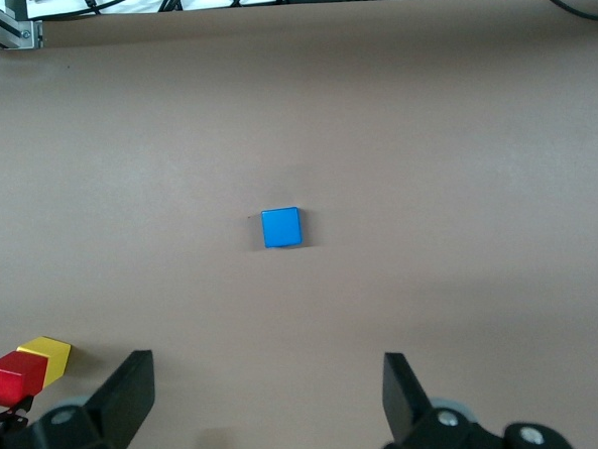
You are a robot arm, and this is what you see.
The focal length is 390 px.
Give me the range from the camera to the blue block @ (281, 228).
Roughly 52.2 cm

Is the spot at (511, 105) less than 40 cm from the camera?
Nope

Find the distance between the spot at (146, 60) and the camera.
Roughly 57.3 cm

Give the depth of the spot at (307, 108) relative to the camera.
Roughly 56.5 cm

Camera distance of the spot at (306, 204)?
Roughly 56.9 cm

